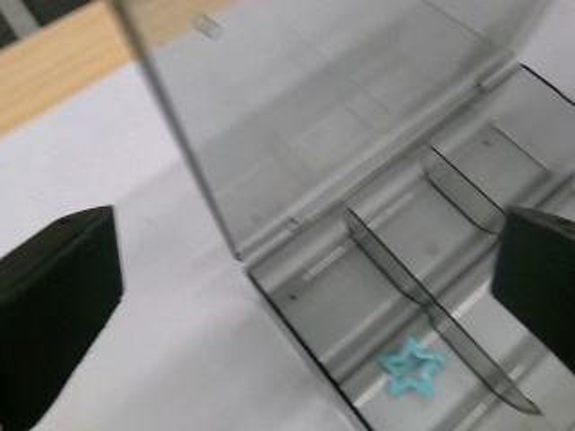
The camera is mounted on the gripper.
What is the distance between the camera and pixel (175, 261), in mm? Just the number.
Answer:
214
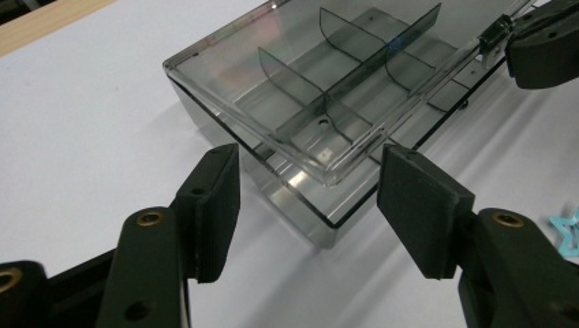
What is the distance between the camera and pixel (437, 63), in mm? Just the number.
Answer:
213
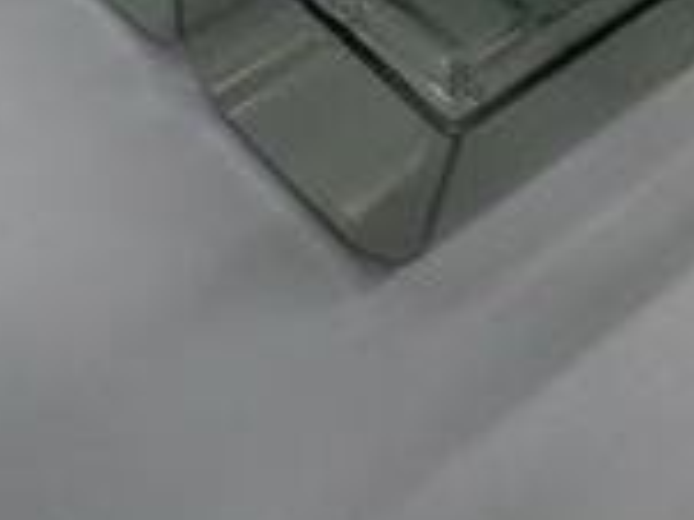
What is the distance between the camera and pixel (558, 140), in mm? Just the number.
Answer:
177
